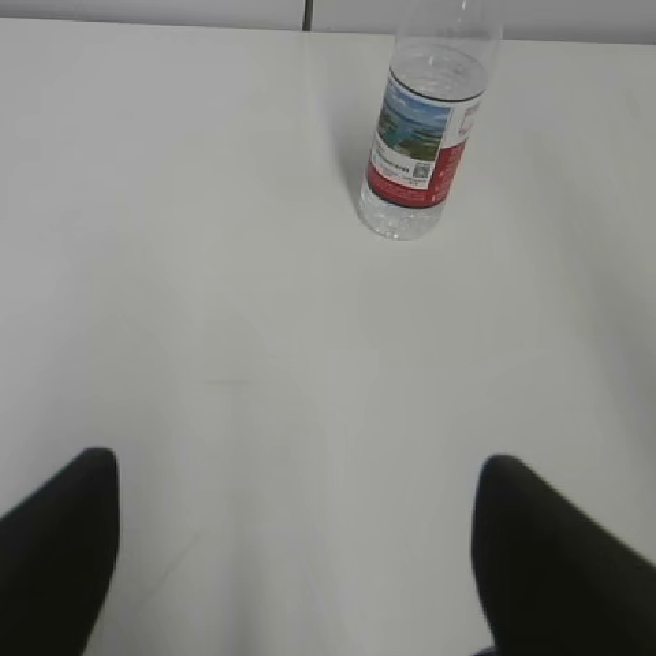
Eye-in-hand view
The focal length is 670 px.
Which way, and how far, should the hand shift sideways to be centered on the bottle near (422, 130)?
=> 3.0 in to the right
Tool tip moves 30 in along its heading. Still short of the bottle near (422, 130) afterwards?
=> no
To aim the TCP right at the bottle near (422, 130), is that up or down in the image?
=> up
